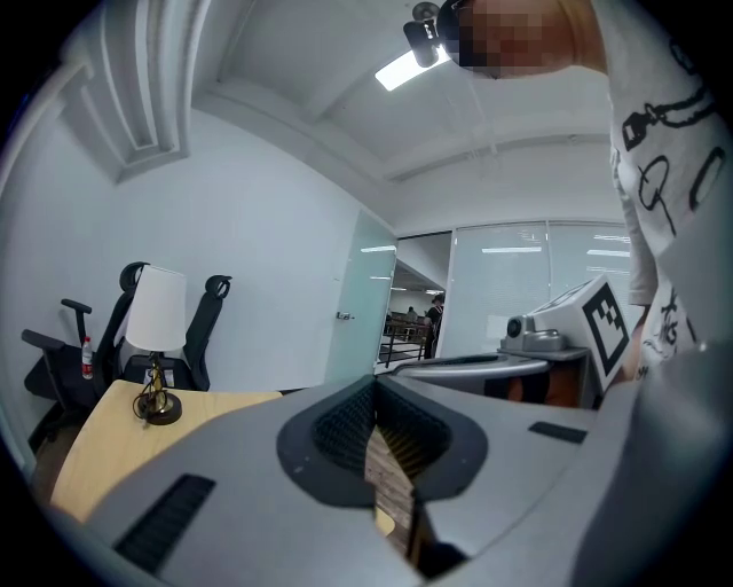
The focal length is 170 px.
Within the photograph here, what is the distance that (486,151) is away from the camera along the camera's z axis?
1.645m

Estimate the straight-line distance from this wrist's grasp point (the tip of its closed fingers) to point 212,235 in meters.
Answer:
1.568

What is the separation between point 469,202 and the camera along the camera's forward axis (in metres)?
1.857

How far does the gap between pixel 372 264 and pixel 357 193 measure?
968mm

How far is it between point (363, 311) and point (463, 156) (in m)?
2.528

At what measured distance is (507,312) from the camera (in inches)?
55.11

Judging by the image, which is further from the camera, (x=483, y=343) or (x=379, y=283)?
(x=379, y=283)

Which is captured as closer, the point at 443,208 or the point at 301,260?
the point at 301,260

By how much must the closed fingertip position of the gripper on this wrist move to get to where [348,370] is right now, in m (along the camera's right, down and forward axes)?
(-0.267, 0.948, 1.952)

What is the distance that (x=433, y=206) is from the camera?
2.185m

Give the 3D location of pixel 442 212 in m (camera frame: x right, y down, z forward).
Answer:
(0.982, -1.062, 2.089)

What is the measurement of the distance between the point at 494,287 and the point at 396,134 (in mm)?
2222

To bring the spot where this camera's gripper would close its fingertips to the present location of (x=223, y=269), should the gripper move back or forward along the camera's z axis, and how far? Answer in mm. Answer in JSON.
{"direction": "forward", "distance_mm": 985}

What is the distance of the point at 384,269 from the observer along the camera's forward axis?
238.2 cm

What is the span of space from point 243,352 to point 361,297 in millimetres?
1398

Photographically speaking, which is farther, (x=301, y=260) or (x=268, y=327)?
(x=301, y=260)

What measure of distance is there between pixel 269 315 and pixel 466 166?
2.991 meters

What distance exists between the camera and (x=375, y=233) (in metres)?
2.220

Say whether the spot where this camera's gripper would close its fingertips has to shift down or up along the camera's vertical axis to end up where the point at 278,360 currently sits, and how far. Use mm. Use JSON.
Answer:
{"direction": "down", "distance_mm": 596}

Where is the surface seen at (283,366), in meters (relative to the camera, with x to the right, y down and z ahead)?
(-0.828, 0.719, 1.491)

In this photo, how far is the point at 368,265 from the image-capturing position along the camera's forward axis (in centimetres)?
217.5

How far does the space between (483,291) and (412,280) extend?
232.6 cm

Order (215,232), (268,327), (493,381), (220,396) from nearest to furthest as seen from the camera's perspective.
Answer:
(493,381) < (220,396) < (215,232) < (268,327)

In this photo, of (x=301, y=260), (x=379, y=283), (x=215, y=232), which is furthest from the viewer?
(x=379, y=283)

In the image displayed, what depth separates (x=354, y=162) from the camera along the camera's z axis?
1.975 metres

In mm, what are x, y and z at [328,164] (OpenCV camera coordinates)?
(-483, -1501, 1732)

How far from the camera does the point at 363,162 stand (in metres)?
2.084
